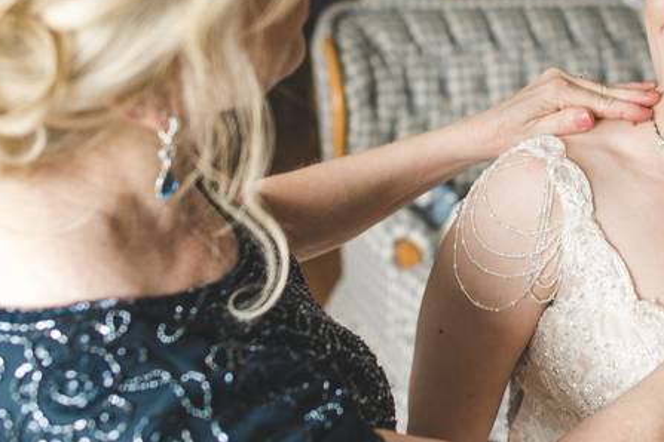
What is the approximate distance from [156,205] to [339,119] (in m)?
2.31

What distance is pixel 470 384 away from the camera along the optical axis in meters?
1.28

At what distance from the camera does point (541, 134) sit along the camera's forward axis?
1.35 meters

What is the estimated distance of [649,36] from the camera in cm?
137

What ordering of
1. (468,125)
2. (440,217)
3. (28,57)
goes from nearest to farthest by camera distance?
(28,57) → (468,125) → (440,217)

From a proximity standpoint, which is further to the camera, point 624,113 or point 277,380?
point 624,113

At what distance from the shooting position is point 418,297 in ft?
8.43

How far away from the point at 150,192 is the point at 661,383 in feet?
1.46

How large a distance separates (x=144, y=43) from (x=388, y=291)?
6.75ft

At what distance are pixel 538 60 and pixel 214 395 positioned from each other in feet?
8.84

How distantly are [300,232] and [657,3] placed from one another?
0.50 metres

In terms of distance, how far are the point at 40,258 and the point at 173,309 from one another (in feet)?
0.30

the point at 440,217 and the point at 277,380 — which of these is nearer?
the point at 277,380

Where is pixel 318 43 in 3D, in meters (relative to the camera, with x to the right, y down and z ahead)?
(-0.04, -0.49, 3.18)

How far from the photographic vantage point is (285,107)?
588 cm

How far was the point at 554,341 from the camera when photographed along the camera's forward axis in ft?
4.23

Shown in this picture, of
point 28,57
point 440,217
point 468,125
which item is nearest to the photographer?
point 28,57

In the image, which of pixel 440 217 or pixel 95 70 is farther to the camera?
pixel 440 217

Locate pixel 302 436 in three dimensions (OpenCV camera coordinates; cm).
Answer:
(-2, 14, 77)

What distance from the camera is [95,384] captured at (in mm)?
754

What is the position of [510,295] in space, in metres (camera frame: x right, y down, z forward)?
(0.20, 0.08, 1.27)

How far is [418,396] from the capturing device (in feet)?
4.27

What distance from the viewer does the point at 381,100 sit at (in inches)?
124
